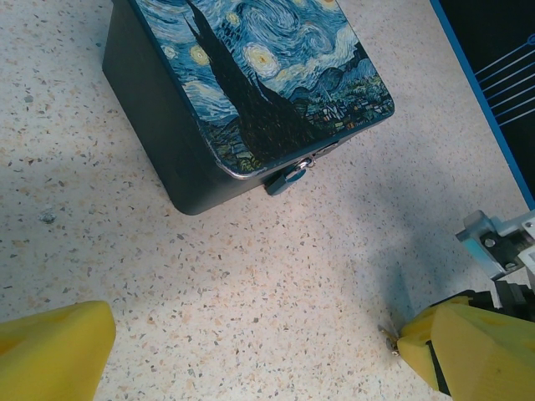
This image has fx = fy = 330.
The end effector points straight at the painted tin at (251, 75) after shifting 13mm to the left and 52mm up.
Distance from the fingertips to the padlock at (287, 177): 150mm.
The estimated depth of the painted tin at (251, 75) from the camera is 181mm.
